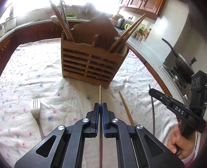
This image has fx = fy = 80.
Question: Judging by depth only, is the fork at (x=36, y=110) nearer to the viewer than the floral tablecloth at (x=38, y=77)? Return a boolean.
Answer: true

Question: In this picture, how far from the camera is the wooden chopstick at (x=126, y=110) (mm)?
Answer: That's 213 mm.

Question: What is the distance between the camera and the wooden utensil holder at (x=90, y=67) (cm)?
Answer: Roughly 19.3 cm.

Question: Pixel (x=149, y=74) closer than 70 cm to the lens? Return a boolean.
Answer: true

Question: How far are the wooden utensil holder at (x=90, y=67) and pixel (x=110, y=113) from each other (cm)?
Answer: Approximately 13.2 cm.

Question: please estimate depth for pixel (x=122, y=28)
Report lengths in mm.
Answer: Looks like 1132 mm.

